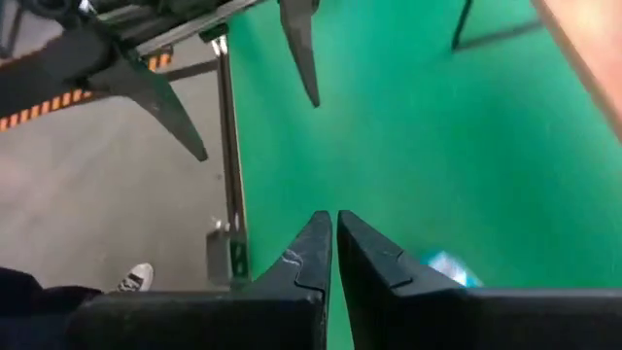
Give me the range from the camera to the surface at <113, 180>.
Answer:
144.7 centimeters.
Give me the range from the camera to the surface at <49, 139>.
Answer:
161.1 centimeters.
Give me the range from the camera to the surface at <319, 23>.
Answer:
47.3 centimeters.
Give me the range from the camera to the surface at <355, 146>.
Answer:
39.6 centimeters.
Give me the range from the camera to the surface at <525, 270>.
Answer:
31.4 centimeters.
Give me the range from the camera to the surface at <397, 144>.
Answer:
38.7 centimeters.
